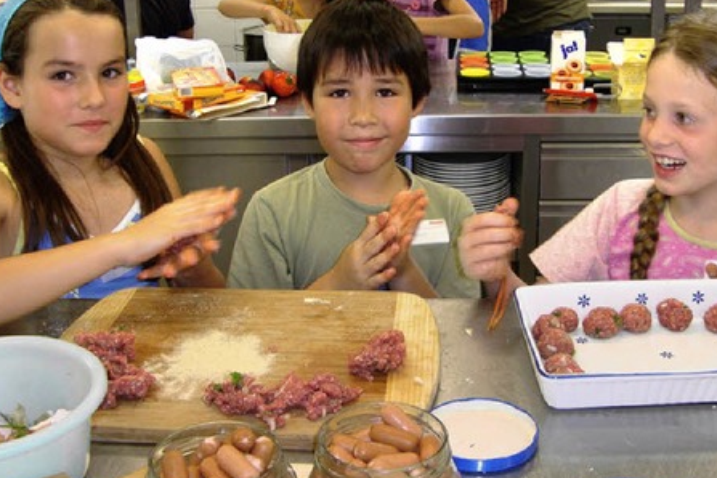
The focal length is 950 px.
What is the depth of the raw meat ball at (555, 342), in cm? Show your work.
Opposite edges: (536, 344), (574, 344)
Physical span ~ 4.8 cm
Apparent span = 574 - 536 = 38 px
Depth = focal length * physical span / apparent span = 950 * 4.8 / 38 = 120.0 cm
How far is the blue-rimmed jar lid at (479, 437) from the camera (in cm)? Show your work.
Opposite edges: (447, 435), (539, 435)
Physical span ~ 10.3 cm
Apparent span = 539 - 447 = 92 px
Depth = focal length * physical span / apparent span = 950 * 10.3 / 92 = 106.4 cm
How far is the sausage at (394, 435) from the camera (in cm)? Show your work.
Opposite edges: (369, 429), (419, 448)
Physical span ~ 5.0 cm
Apparent span = sqrt((419 - 369)**2 + (448 - 429)**2) = 53 px
Depth = focal length * physical span / apparent span = 950 * 5.0 / 53 = 89.6 cm
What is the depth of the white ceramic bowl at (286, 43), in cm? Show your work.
Opposite edges: (296, 22), (296, 72)
Physical span ~ 15.1 cm
Apparent span = 72 - 22 = 50 px
Depth = focal length * physical span / apparent span = 950 * 15.1 / 50 = 286.9 cm
